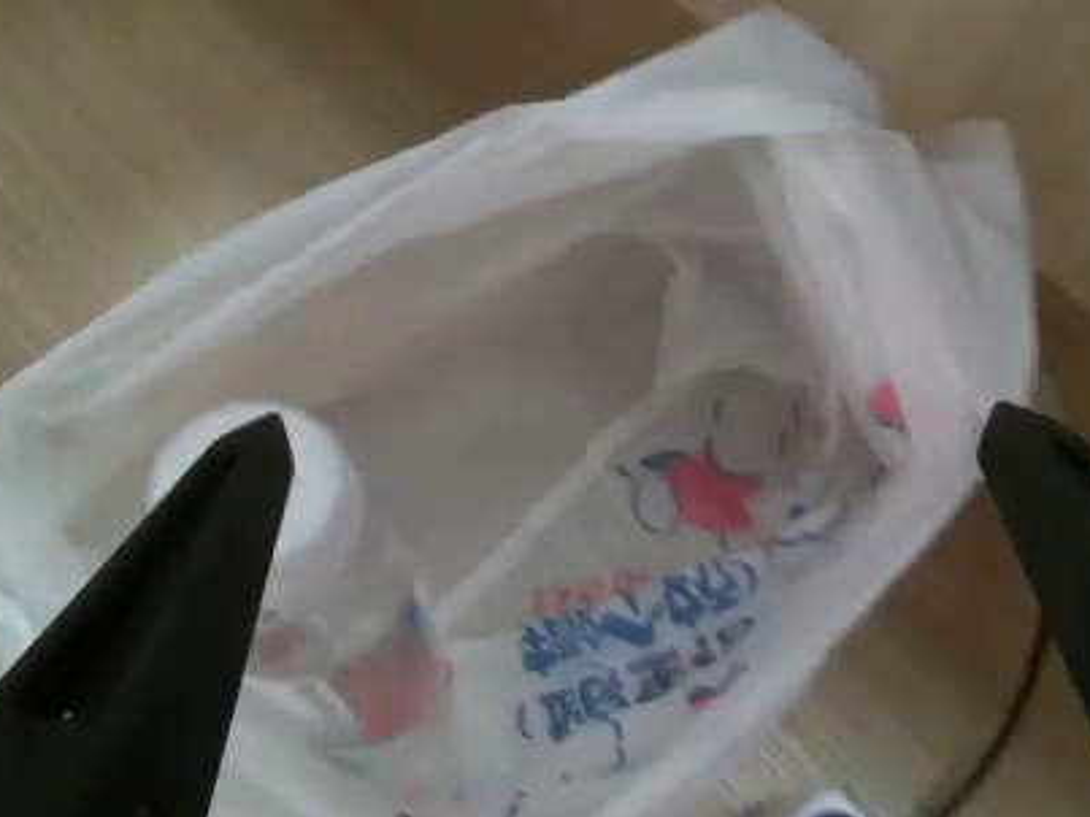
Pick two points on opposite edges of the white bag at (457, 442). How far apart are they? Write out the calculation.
Physical size ≈ 21.5 cm
Endpoints: (289, 203), (697, 783)
Size in pixels = √((697 − 289)² + (783 − 203)²) = 709 px
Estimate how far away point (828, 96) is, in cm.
26.8
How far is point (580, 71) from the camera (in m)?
0.475
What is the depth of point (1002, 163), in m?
0.269
